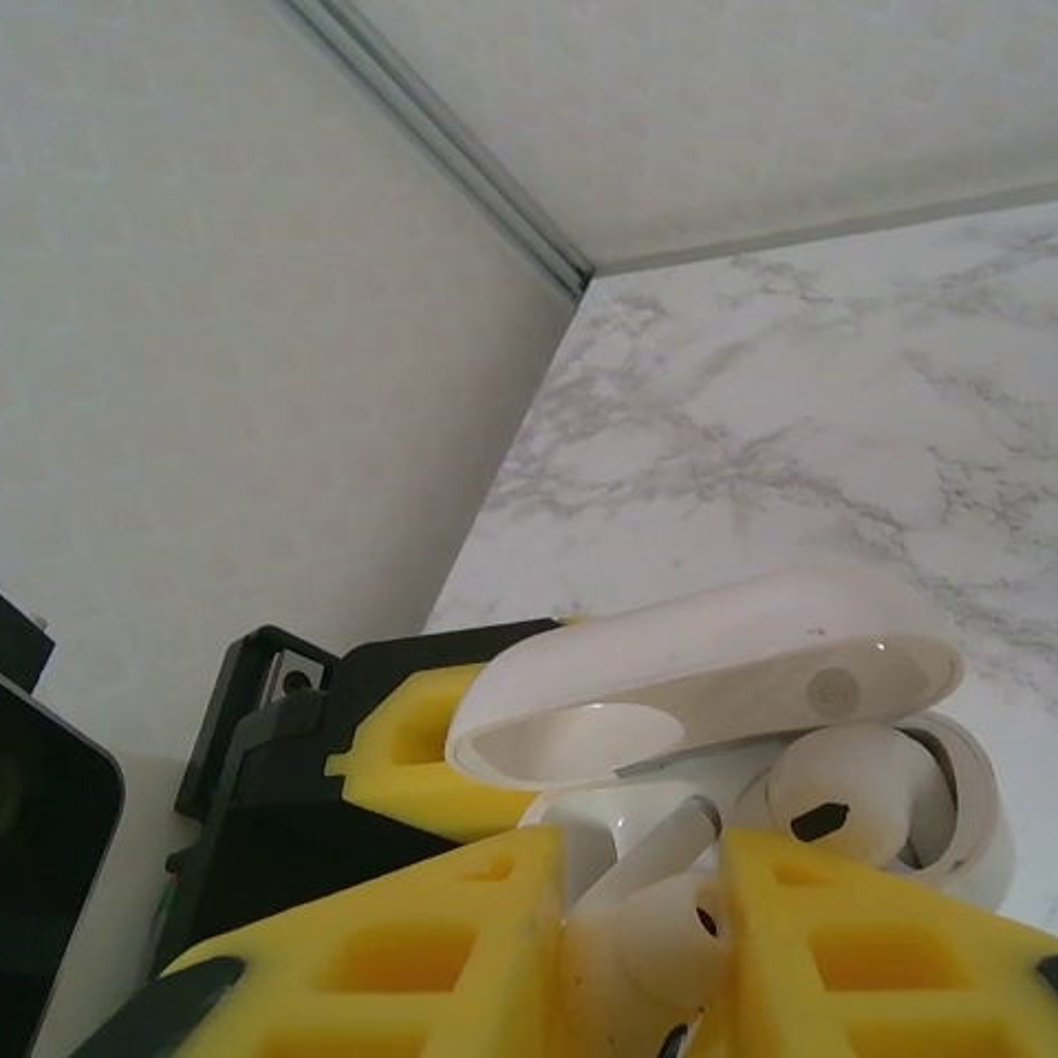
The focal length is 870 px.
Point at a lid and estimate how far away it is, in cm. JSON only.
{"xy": [818, 644], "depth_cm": 8.6}
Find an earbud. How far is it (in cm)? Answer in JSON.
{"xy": [856, 792], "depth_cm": 9.0}
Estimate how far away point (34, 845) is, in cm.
9.9
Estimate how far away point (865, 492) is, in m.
0.53
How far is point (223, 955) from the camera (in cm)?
6.4
